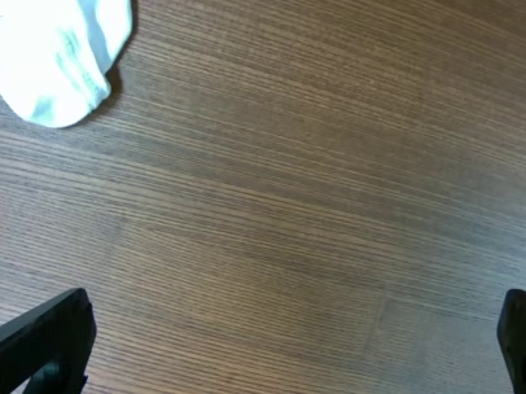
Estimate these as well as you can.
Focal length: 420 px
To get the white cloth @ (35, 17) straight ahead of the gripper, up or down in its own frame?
Up
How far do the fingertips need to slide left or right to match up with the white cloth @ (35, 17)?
Left: 13.4 cm
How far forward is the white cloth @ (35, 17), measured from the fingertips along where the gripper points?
About 15.0 cm
